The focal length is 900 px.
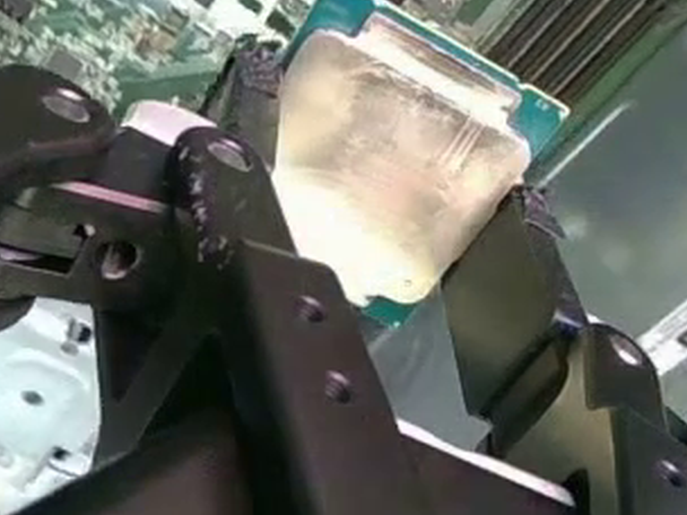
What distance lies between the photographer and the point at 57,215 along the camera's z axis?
99mm

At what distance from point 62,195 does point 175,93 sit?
22.8cm

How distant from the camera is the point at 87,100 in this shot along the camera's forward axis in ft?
0.349

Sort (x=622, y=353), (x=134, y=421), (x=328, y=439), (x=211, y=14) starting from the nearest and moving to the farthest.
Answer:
1. (x=328, y=439)
2. (x=134, y=421)
3. (x=622, y=353)
4. (x=211, y=14)

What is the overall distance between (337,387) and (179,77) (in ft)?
0.825

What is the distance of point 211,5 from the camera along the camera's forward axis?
0.296 metres

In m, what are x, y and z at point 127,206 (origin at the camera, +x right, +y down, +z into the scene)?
(-0.025, -0.006, 0.103)

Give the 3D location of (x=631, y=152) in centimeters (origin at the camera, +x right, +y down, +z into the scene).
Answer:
(9.5, -3.5, 29.7)

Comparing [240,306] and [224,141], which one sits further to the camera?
[224,141]

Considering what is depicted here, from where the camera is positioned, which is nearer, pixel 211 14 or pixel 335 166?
pixel 335 166

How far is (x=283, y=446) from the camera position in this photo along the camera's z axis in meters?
0.071

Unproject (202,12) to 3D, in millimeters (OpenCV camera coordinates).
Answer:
(-48, -83, 298)

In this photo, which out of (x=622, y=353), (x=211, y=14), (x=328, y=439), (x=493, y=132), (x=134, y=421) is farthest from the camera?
(x=211, y=14)

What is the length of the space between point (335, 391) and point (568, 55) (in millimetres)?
250

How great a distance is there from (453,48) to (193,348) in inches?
2.76

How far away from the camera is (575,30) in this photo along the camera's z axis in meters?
0.299

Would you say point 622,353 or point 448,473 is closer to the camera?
point 448,473

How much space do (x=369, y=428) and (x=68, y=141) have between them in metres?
0.047

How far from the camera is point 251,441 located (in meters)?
0.076

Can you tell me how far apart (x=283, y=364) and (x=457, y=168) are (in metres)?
0.075

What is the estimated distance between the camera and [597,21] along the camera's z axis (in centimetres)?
29.7

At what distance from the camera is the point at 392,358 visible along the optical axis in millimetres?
366

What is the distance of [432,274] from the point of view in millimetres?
157
